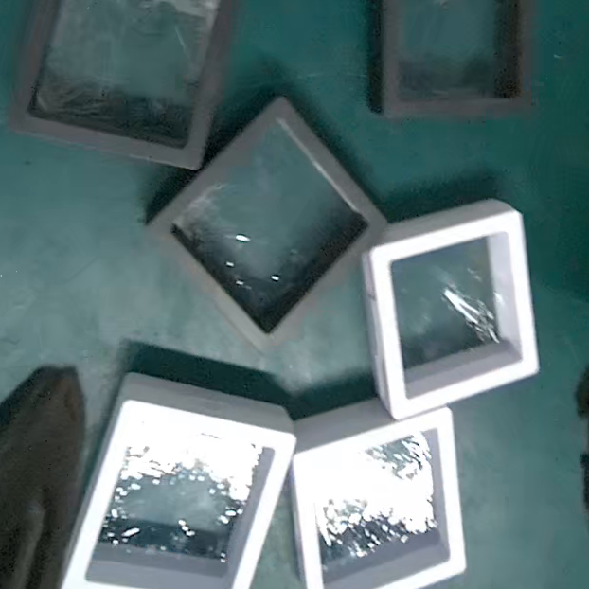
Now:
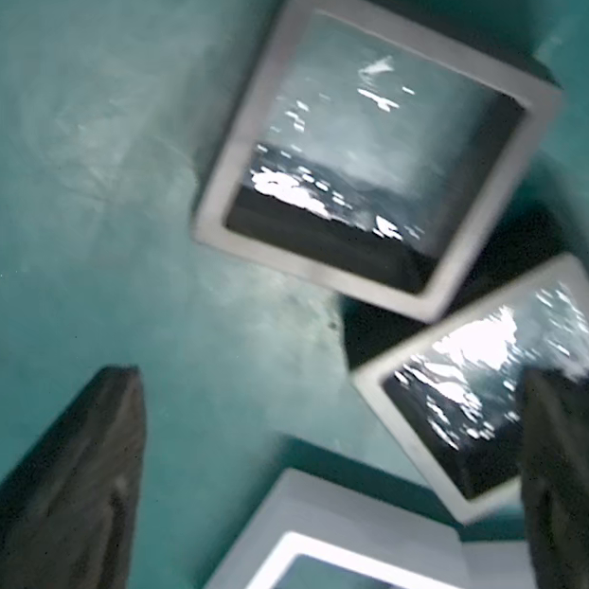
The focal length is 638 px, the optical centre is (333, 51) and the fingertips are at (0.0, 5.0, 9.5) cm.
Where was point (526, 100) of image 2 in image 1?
out of view
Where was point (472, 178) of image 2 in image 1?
[201, 57]
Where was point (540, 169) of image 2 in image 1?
[261, 63]
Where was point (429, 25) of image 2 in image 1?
out of view
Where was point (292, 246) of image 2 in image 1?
[80, 124]
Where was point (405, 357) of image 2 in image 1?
[185, 205]
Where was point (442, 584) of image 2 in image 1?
[270, 431]
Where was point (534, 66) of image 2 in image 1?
out of view
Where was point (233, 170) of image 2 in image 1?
[24, 68]
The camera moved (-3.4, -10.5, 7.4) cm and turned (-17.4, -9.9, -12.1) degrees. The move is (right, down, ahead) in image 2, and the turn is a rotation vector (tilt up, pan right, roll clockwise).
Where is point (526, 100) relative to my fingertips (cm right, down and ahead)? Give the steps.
In image 1: out of view, so can't triangulate
Estimated depth ≈ 14.8 cm
Right of the camera = (x - centre x) * depth / focal length = (526 - 333) * 14.8 / 638 = 4.5 cm
Down from the camera = (y - centre y) * depth / focal length = (100 - 51) * 14.8 / 638 = 1.1 cm
From the fingertips = (right, down, depth) - fingertips = (4.5, 1.1, 14.8) - (0.0, 5.0, 9.5) = (4.5, -3.9, 5.3) cm
Would closing now pinch that exact spot? no
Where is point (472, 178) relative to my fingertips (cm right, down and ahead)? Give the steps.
In image 1: (201, 57)
Lens distortion: small
With the camera's turn undone = (201, 57) rotated by (17.4, 9.9, 12.1) degrees = (332, -157)
Parallax in y = -157 - 178 = -335 px
Pixels from centre = -157 - 51 = -208 px
Depth = (focal length * move down - pixels from centre * move ahead) / parallax = (638 * (-10.5) - (-208) * 7.4) / (-335) = (-6699 - (-1539.2)) / (-335) = -5159.8 / (-335) = 15.4 cm
Right of the camera ≈ 3.4 cm
Down from the camera ≈ 2.9 cm
From the fingertips = (right, down, depth) - fingertips = (3.4, 2.9, 15.4) - (0.0, 5.0, 9.5) = (3.4, -2.1, 5.9) cm
Would closing now pinch that exact spot? no
